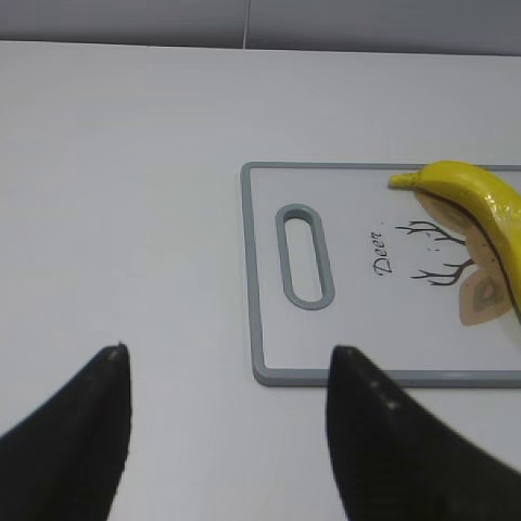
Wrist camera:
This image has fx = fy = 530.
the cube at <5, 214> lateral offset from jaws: not visible
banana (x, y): <504, 233>
